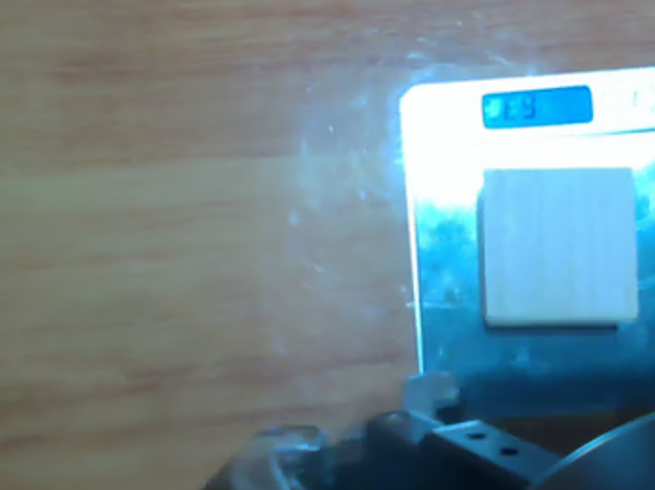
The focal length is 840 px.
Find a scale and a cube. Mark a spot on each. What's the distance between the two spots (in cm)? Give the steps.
Scale: pixel (438, 273), depth ≈ 32.4 cm
Cube: pixel (558, 244), depth ≈ 26.9 cm
Gap in the image plane ≈ 4.0 cm
Depth gap = 32.4 − 26.9 = 5.5 cm
Distance = √(gap in the image plane² + depth gap²) = √(4.0² + 5.5²) = 6.8 cm
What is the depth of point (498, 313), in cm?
26.9
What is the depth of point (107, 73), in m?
0.349
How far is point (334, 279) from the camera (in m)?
0.338
